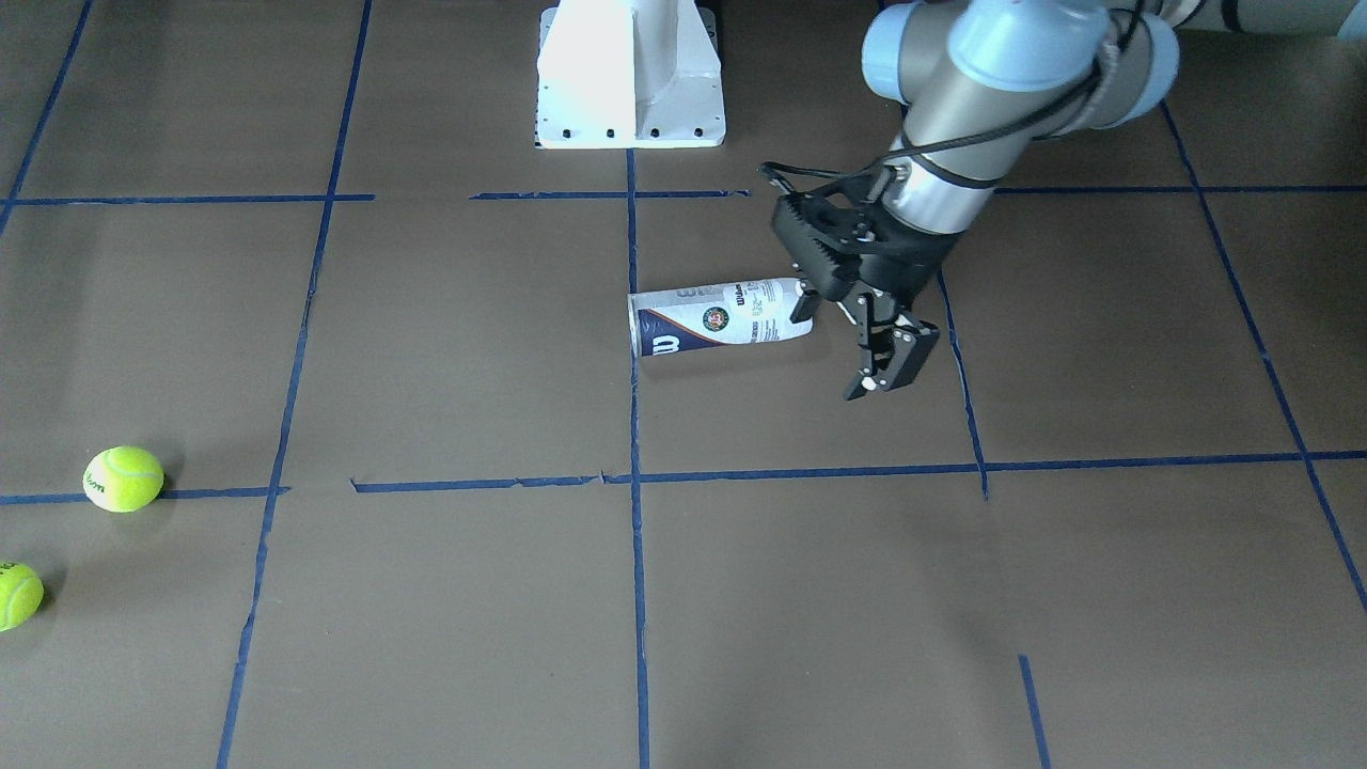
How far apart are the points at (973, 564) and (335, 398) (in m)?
0.75
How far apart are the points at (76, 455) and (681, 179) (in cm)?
78.3
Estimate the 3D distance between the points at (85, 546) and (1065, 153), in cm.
131.5
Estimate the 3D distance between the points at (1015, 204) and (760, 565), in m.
0.62
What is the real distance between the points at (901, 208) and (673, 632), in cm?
48.5
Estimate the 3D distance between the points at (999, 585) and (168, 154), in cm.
117.3
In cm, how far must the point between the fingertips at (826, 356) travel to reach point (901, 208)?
18.4
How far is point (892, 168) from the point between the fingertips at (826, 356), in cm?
20.9
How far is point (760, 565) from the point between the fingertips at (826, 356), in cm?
26.4
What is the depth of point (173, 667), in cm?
73.0
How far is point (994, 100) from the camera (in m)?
0.43
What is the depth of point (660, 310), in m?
0.84
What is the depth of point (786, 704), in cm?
74.4
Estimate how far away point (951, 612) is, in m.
0.79
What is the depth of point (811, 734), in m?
0.73
